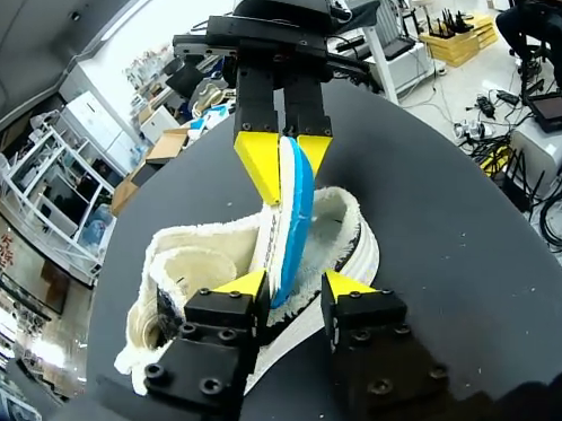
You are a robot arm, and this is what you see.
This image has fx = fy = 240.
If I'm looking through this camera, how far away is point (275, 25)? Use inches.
approx. 4.5 in
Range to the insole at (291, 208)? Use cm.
approx. 10.6 cm
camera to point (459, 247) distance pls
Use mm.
approx. 131 mm
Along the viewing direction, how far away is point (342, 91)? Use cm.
approx. 32.8 cm
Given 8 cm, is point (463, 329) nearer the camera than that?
no
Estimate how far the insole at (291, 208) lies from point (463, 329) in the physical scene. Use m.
approx. 0.131 m
